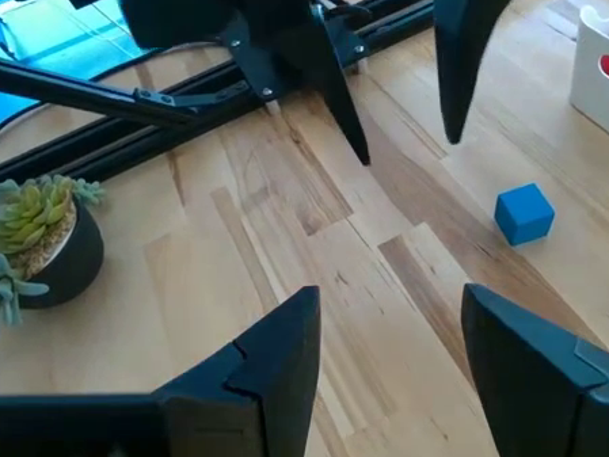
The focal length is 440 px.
Find which of point x=472, y=269 and point x=394, y=41 lies farther from the camera. point x=394, y=41
Depth of point x=467, y=213 from the viewer? Round it. 0.34 metres
What's the range from the camera to point x=278, y=30? Round it. 0.17 metres
dist point x=436, y=280 to point x=394, y=309? Round it. 0.04 metres
How far away does point x=601, y=120 sit from the point where this was shot? Round it. 0.35 metres
